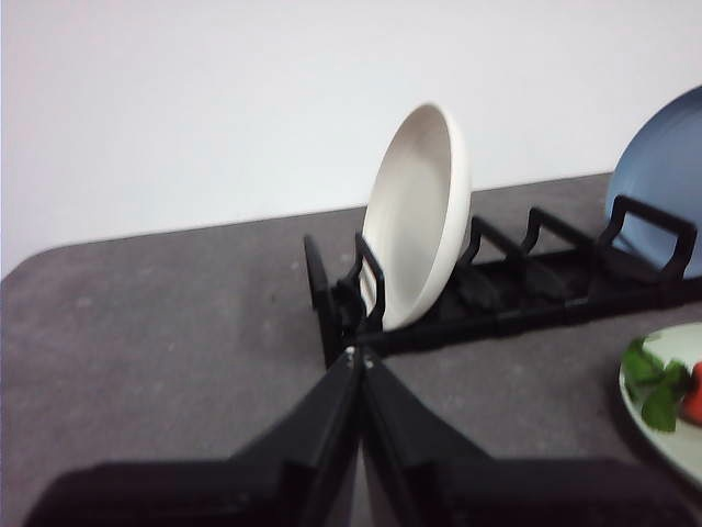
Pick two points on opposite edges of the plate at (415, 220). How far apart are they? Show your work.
Real size: about 17.8 cm
Edge pixels: (388, 329), (443, 111)
Size in the image = sqrt((443 - 388)^2 + (329 - 111)^2) = 225 px
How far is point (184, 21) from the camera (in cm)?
64.8
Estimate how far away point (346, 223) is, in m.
0.723
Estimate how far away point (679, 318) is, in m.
0.435
